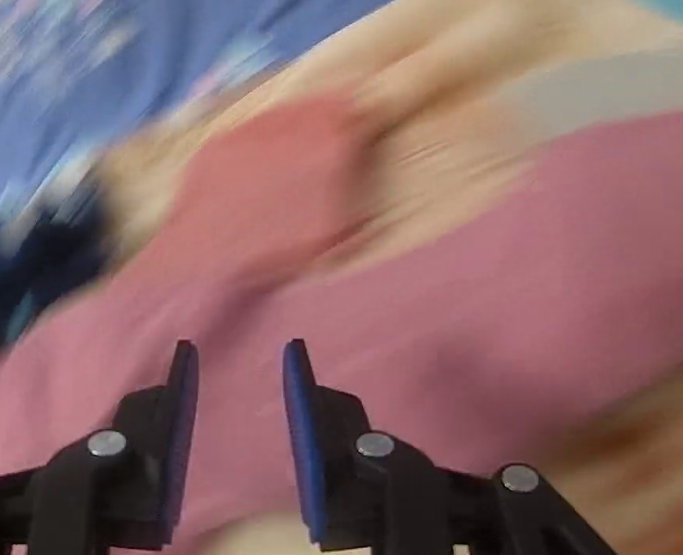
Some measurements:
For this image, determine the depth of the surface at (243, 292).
11.1 in.
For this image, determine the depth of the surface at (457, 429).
6.5 in.
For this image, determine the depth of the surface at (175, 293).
12.1 in.
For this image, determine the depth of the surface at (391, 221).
12.5 in.
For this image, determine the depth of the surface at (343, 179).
14.2 in.
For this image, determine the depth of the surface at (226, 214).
15.1 in.
